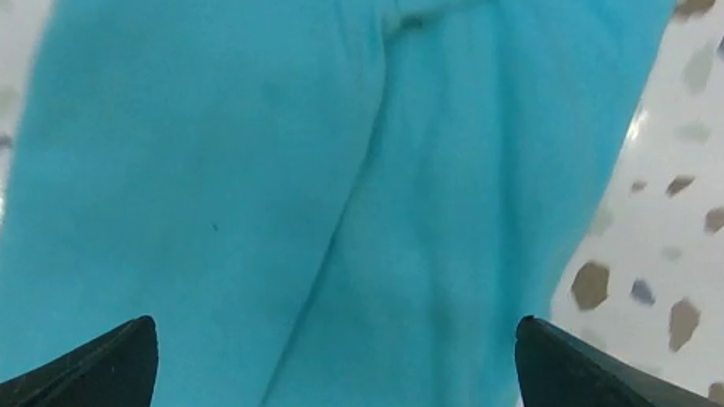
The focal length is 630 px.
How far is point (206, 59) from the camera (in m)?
0.209
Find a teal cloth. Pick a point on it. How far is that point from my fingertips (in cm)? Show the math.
Where the fingertips would meet: pixel (334, 335), depth ≈ 14.9 cm
Teal cloth: pixel (333, 98), depth ≈ 21.2 cm
Forward = object depth - fingertip depth = 21.2 - 14.9 = 6.3 cm
Right of the fingertips ≈ -0.1 cm
Down from the fingertips ≈ -7.3 cm
Distance = √(forward² + right² + down²) = √(6.3² + (-0.1)² + (-7.3)²) = 9.6 cm
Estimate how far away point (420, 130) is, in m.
0.214
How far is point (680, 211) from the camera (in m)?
0.227
